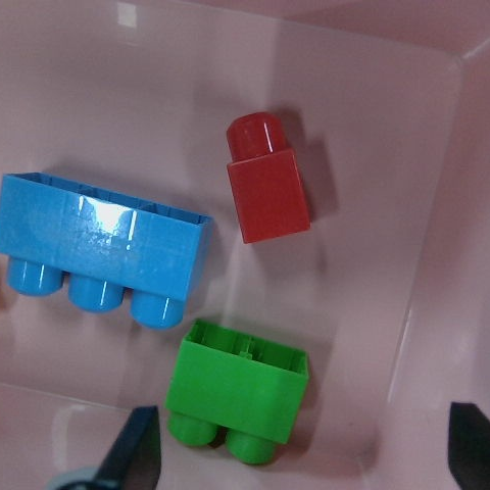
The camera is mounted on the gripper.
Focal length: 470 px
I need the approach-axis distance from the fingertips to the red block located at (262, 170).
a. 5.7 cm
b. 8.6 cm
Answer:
a.
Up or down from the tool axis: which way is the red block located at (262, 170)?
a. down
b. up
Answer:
b.
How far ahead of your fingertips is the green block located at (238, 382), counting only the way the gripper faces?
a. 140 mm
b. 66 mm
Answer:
b.
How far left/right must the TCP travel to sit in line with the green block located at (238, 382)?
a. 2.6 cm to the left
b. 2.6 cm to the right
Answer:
a.
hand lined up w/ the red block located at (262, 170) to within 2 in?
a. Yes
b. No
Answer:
b.
